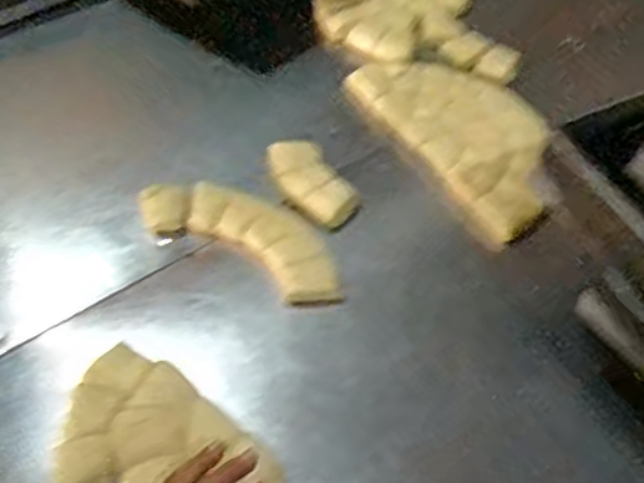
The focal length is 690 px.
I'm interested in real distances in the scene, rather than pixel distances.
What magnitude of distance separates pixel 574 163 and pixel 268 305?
0.318 meters

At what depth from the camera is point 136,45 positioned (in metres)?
1.046

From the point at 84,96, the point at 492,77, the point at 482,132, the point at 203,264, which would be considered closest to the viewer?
the point at 203,264

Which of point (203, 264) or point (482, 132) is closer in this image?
point (203, 264)

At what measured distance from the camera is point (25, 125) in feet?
3.567

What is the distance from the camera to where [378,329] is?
0.686 metres

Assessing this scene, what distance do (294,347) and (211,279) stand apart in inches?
4.62

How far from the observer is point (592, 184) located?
1.840ft

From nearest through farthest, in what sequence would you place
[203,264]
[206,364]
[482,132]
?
[206,364], [203,264], [482,132]

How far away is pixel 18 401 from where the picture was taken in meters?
0.635

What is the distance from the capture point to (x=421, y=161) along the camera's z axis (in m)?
0.836

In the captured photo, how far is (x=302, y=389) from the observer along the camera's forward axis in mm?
651

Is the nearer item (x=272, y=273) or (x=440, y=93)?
(x=272, y=273)

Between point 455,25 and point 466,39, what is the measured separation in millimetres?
36

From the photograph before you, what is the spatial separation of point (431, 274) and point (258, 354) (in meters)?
0.198

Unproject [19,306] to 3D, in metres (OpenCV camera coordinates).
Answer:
(-0.307, 0.066, 0.699)

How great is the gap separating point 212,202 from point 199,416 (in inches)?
10.23

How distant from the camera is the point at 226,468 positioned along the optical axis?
50.7 centimetres

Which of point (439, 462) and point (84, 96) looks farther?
point (84, 96)

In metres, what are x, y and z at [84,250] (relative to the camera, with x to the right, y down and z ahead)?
(-0.257, 0.010, 0.745)

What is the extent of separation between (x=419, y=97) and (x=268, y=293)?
1.156ft

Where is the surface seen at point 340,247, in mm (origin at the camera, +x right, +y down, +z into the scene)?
(20, 6, 747)

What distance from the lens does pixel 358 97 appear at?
895 millimetres
